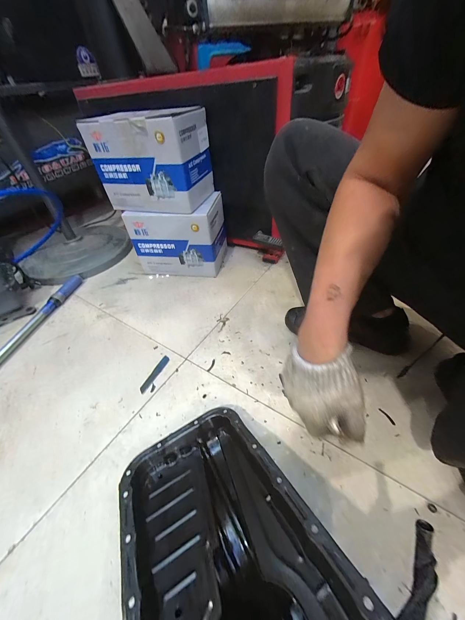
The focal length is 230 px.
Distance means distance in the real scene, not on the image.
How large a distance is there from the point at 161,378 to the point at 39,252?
2.670 feet

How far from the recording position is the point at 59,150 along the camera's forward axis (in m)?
0.992

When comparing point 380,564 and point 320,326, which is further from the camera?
point 380,564

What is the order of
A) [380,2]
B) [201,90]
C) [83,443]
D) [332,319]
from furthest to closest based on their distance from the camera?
[380,2], [201,90], [83,443], [332,319]

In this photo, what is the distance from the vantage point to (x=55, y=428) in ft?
1.566

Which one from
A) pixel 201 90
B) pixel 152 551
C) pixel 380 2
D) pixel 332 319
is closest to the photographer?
pixel 332 319

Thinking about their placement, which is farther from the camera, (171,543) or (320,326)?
(171,543)

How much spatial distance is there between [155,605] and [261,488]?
0.160 m

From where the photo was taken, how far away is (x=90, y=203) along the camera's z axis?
1362 millimetres

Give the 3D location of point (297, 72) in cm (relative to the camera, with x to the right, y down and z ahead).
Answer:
(15.3, -55.6, 54.5)

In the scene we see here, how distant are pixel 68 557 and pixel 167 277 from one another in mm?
687

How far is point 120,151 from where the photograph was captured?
592 millimetres

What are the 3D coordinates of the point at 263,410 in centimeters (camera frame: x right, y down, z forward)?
(6.3, 20.3, 47.0)

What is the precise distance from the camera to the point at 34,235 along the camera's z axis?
1.217m

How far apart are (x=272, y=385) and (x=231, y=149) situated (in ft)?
2.155

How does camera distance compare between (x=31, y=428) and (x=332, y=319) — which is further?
(x=31, y=428)

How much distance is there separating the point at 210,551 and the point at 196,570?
0.071 ft

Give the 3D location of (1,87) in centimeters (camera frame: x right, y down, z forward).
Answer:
(-79.1, -76.2, 79.6)

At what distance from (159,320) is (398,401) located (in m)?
0.598

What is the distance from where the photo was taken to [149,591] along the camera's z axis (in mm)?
258

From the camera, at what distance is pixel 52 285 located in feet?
2.757

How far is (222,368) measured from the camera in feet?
1.792

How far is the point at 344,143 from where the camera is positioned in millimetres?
367
